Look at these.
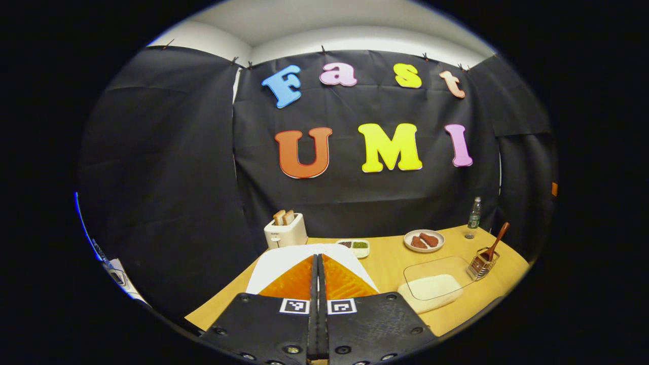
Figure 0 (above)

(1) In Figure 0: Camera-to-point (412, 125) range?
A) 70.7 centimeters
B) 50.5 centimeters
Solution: A)
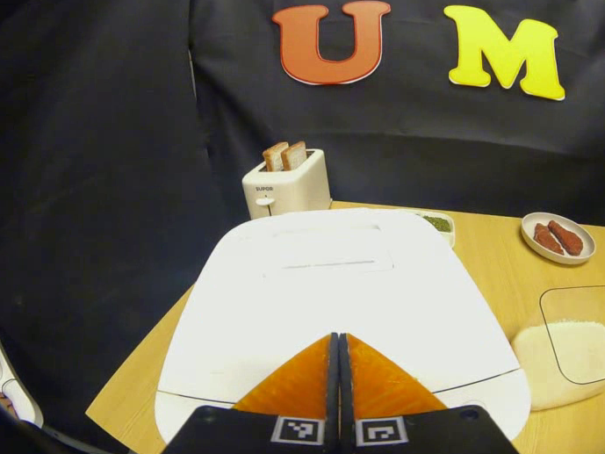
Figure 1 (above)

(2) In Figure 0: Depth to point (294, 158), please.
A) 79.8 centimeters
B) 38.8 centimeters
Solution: A)
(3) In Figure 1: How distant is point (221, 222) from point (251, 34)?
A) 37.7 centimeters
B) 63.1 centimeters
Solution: B)
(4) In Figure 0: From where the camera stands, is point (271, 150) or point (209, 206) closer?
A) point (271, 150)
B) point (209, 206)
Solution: B)
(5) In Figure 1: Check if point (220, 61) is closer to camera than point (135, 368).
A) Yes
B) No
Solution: B)
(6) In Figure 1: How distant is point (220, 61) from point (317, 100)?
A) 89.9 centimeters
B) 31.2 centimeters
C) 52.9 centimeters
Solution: B)
